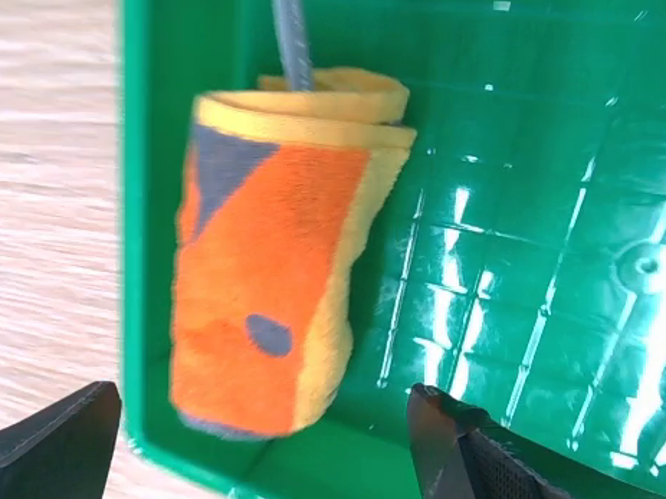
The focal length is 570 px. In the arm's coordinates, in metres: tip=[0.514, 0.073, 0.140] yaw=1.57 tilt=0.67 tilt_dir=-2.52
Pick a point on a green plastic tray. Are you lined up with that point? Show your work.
Green plastic tray: pixel (543, 273)
Going straight down, the gripper lands at: (341, 313)
Offset right in the image ≈ 0.066 m
Offset up in the image ≈ 0.012 m
Image right, in the arm's axes = (cos(yaw), sin(yaw)) = (cos(1.57), sin(1.57)) = (0.001, 1.000)
Image up, in the arm's axes = (-sin(yaw), cos(yaw)) = (-1.000, 0.001)
Move = offset right · image right + offset up · image up = 0.066 · (0.001, 1.000) + 0.012 · (-1.000, 0.001) = (-0.012, 0.066) m
Target = tip + move = (0.514, 0.073) + (-0.012, 0.066) = (0.502, 0.139) m
Distance to move = √((-0.012)² + 0.066²) = 0.067 m
Lined up (within 0.02 m)? 0.067 ≥ 0.02, so no
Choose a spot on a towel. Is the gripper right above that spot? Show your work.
Towel: pixel (289, 176)
Going straight down, the gripper lands at: (341, 313)
Offset right in the image ≈ -0.013 m
Offset up in the image ≈ 0.050 m
Image right, in the arm's axes = (cos(yaw), sin(yaw)) = (cos(1.57), sin(1.57)) = (0.001, 1.000)
Image up, in the arm's axes = (-sin(yaw), cos(yaw)) = (-1.000, 0.001)
Move = offset right · image right + offset up · image up = -0.013 · (0.001, 1.000) + 0.050 · (-1.000, 0.001) = (-0.050, -0.013) m
Target = tip + move = (0.514, 0.073) + (-0.050, -0.013) = (0.464, 0.060) m
Distance to move = √((-0.050)² + (-0.013)²) = 0.052 m
Lined up (within 0.02 m)? 0.052 ≥ 0.02, so no
